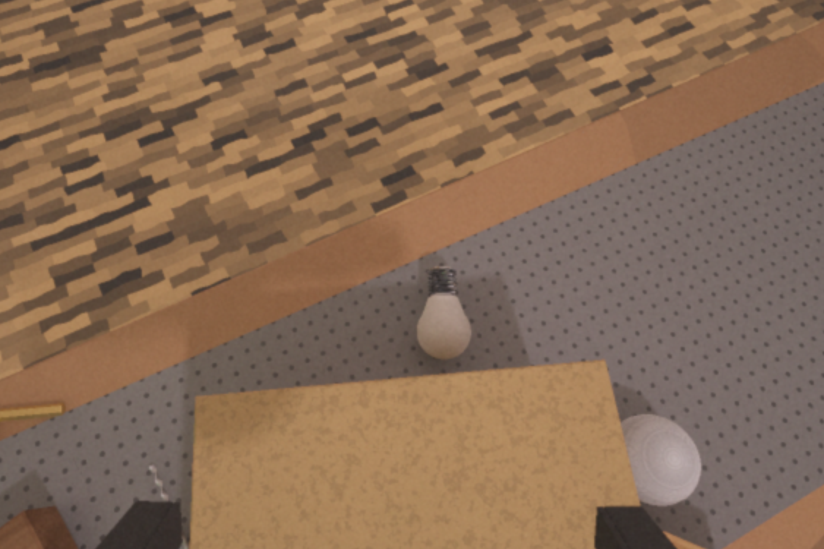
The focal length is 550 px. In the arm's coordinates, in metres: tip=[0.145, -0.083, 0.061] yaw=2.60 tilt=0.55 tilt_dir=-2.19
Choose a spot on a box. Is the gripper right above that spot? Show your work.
Box: pixel (409, 482)
Spot straight below the gripper: (378, 501)
Offset right in the image ~ 0.012 m
Offset up in the image ~ 0.006 m
Image right, in the arm's axes = (cos(yaw), sin(yaw)) = (cos(2.60), sin(2.60)) = (-0.857, 0.516)
Image up, in the arm's axes = (-sin(yaw), cos(yaw)) = (-0.516, -0.857)
Move = offset right * image right + offset up * image up = 0.012 * (-0.857, 0.516) + 0.006 * (-0.516, -0.857) = (-0.013, 0.001) m
New position = tip + move = (0.145, -0.083) + (-0.013, 0.001) = (0.132, -0.082) m
Distance to move = sqrt((-0.013)**2 + 0.001**2) = 0.013 m
Lined up (within 0.02 m)? 0.013 < 0.02, so yes
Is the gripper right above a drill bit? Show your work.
Drill bit: pixel (166, 497)
Spot straight below the gripper: (378, 501)
Offset right in the image ~ -0.105 m
Offset up in the image ~ -0.004 m
Image right, in the arm's axes = (cos(yaw), sin(yaw)) = (cos(2.60), sin(2.60)) = (-0.857, 0.516)
Image up, in the arm's axes = (-sin(yaw), cos(yaw)) = (-0.516, -0.857)
Move = offset right * image right + offset up * image up = -0.105 * (-0.857, 0.516) + (-0.004) * (-0.516, -0.857) = (0.092, -0.051) m
New position = tip + move = (0.145, -0.083) + (0.092, -0.051) = (0.237, -0.134) m
Distance to move = sqrt(0.092**2 + (-0.051)**2) = 0.105 m
Lined up (within 0.02 m)? 0.105 >= 0.02, so no
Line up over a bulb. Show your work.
Bulb: pixel (444, 316)
Spot straight below the gripper: (378, 501)
Offset right in the image ~ 0.036 m
Offset up in the image ~ 0.085 m
Image right, in the arm's axes = (cos(yaw), sin(yaw)) = (cos(2.60), sin(2.60)) = (-0.857, 0.516)
Image up, in the arm's axes = (-sin(yaw), cos(yaw)) = (-0.516, -0.857)
Move = offset right * image right + offset up * image up = 0.036 * (-0.857, 0.516) + 0.085 * (-0.516, -0.857) = (-0.075, -0.054) m
New position = tip + move = (0.145, -0.083) + (-0.075, -0.054) = (0.070, -0.137) m
Distance to move = sqrt((-0.075)**2 + (-0.054)**2) = 0.092 m
Lined up already (within 0.02 m)? 0.092 >= 0.02, so no
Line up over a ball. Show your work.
Ball: pixel (660, 458)
Spot straight below the gripper: (378, 501)
Offset right in the image ~ 0.134 m
Offset up in the image ~ 0.015 m
Image right, in the arm's axes = (cos(yaw), sin(yaw)) = (cos(2.60), sin(2.60)) = (-0.857, 0.516)
Image up, in the arm's axes = (-sin(yaw), cos(yaw)) = (-0.516, -0.857)
Move = offset right * image right + offset up * image up = 0.134 * (-0.857, 0.516) + 0.015 * (-0.516, -0.857) = (-0.123, 0.056) m
New position = tip + move = (0.145, -0.083) + (-0.123, 0.056) = (0.022, -0.027) m
Distance to move = sqrt((-0.123)**2 + 0.056**2) = 0.135 m
Lined up already (within 0.02 m)? 0.135 >= 0.02, so no
